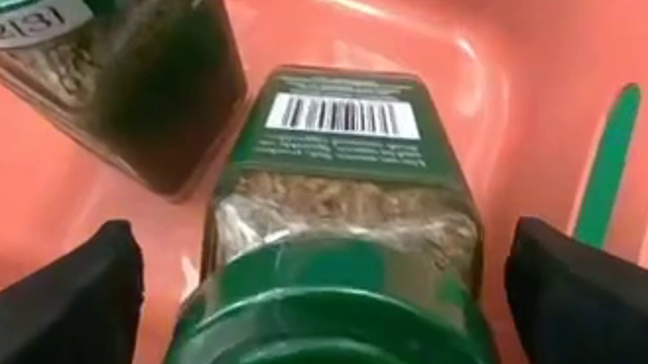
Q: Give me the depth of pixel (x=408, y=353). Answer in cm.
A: Roughly 7.1 cm.
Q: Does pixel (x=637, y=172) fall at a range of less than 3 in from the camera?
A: No.
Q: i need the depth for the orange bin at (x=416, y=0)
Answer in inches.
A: About 7.5 in from the camera.
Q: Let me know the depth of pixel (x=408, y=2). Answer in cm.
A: 19.1 cm from the camera.
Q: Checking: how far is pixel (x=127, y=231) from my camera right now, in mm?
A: Roughly 99 mm from the viewpoint.
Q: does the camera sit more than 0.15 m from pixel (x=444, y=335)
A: No.
